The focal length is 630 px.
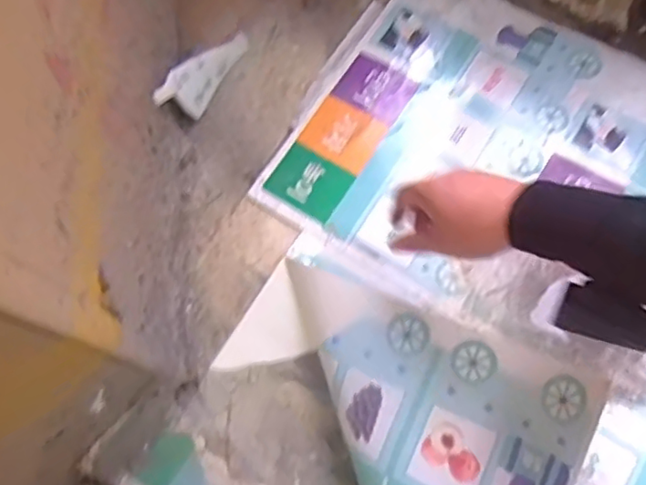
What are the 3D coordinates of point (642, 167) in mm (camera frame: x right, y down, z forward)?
(336, -79, 661)

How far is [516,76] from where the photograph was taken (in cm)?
70.8

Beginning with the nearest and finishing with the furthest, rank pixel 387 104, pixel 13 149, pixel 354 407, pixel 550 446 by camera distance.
pixel 13 149 < pixel 550 446 < pixel 354 407 < pixel 387 104

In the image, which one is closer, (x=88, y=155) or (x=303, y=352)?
(x=88, y=155)

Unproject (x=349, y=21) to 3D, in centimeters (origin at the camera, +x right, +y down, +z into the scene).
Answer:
(3.1, -26.5, 75.2)

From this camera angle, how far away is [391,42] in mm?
733

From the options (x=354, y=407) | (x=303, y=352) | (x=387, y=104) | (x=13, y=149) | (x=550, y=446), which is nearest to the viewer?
(x=13, y=149)

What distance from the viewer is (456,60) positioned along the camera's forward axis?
72.0cm

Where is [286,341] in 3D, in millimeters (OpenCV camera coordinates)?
(-37, 99, 630)

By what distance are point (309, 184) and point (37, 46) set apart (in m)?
0.31

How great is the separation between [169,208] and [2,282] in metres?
0.30

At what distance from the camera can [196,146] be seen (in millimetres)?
720

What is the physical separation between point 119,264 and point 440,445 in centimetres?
30.9

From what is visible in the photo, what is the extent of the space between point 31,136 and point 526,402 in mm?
424

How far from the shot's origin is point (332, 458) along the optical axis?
1.985ft

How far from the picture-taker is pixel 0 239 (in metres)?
0.36

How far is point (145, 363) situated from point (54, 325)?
14.7 centimetres

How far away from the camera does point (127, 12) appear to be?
62.3cm

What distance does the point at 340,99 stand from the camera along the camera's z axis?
711 millimetres

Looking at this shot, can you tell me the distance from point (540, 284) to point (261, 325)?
0.28 m

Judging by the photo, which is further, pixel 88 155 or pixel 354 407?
pixel 354 407

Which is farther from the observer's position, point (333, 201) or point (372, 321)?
point (333, 201)

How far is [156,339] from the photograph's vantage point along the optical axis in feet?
1.88
